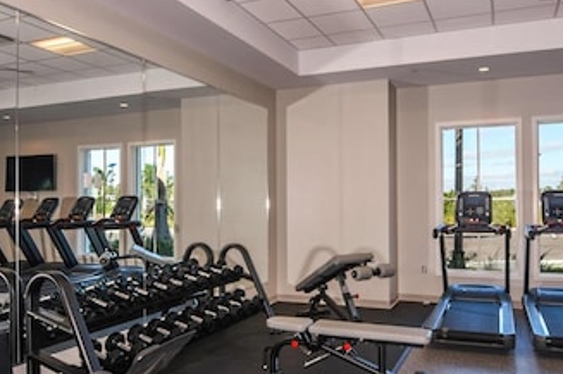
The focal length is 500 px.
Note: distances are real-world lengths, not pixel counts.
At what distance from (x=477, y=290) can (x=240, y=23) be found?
13.2 feet

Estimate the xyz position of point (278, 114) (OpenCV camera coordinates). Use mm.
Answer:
(-41, -1048, 7404)

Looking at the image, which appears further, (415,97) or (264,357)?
(415,97)

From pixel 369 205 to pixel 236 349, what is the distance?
9.28 ft

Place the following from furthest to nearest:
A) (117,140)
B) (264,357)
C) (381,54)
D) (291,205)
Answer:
(291,205) → (381,54) → (117,140) → (264,357)

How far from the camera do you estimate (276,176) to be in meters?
7.30

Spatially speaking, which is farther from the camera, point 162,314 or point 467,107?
point 467,107

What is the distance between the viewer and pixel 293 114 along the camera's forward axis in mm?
7318

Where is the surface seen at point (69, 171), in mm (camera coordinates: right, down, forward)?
(-1828, -129, 4434)

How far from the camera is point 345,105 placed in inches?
273

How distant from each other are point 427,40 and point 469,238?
2746 millimetres

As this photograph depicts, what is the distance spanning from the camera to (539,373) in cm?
395

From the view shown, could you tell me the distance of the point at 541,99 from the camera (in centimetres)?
646

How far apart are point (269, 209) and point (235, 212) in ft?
2.17

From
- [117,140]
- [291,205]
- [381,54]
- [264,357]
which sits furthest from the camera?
[291,205]

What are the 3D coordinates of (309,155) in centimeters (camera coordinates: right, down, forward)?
(40, -43, 717)

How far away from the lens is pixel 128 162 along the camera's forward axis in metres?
5.10

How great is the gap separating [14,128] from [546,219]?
17.2ft

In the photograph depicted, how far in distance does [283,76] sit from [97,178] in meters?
2.82

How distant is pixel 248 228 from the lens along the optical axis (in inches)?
270

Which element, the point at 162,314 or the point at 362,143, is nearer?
the point at 162,314

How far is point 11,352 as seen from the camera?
3312 millimetres

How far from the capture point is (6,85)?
3.71 meters
